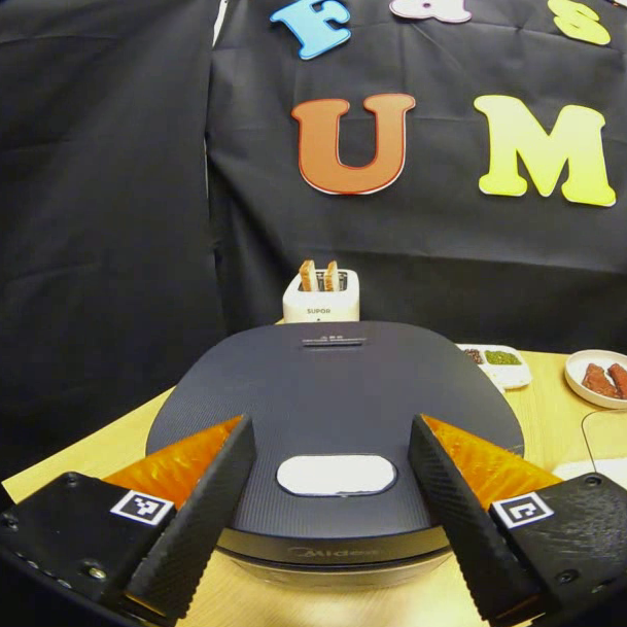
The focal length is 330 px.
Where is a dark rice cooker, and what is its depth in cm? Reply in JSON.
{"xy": [334, 385], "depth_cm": 19.6}
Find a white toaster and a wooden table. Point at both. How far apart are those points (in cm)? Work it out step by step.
White toaster: pixel (321, 298), depth ≈ 47.1 cm
Wooden table: pixel (102, 443), depth ≈ 29.1 cm
Offset across the image ≈ 35.0 cm
Depth offset = 47.1 − 29.1 = 18.0 cm
Distance = √(offset across the image² + depth offset²) = √(35.0² + 18.0²) = 39.4 cm
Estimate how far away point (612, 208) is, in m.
0.535
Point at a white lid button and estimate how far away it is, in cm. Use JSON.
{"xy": [337, 475], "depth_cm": 12.4}
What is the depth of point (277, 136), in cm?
73.1
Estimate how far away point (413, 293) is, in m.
0.717
